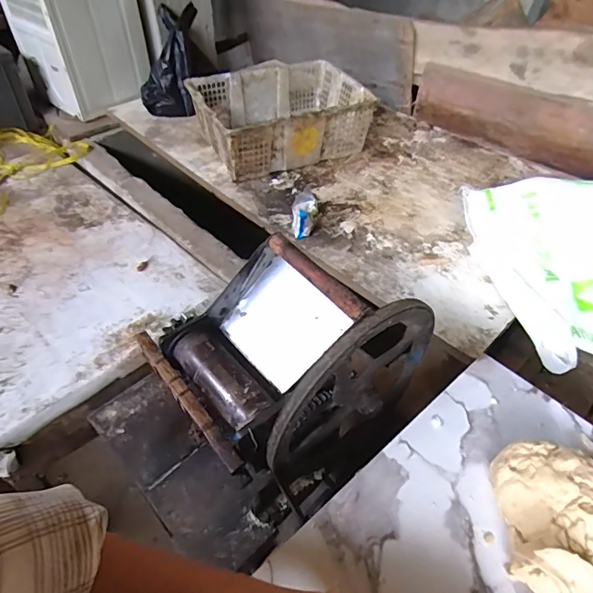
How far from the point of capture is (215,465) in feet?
2.264

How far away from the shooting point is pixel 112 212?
116.4cm

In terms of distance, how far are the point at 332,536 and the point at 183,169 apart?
3.668ft

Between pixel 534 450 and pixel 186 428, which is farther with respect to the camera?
pixel 186 428

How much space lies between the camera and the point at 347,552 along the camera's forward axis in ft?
1.322

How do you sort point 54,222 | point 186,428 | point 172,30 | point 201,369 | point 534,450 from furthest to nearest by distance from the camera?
point 172,30, point 54,222, point 186,428, point 201,369, point 534,450

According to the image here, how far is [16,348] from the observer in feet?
2.782

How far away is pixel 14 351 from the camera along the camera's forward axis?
84.5 centimetres

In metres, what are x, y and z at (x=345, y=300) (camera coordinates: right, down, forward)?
(0.055, 0.005, 0.491)

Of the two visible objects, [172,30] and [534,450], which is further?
[172,30]

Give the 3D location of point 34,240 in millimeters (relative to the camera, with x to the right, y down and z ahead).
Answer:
(-642, -136, 1070)

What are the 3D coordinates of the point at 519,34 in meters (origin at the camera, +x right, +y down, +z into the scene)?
(0.612, -0.719, 1.201)

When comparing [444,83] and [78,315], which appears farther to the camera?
[444,83]

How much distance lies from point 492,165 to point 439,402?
1.052 m

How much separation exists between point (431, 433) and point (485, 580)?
0.463 ft

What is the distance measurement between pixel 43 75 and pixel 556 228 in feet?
5.209

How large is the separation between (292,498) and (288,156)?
0.906 m

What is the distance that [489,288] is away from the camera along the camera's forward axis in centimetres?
94.2

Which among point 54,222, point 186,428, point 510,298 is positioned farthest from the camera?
point 54,222

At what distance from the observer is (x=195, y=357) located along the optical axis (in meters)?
0.544

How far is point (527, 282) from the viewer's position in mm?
858

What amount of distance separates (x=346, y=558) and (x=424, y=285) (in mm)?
657

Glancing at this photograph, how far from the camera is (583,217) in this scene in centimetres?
85.0
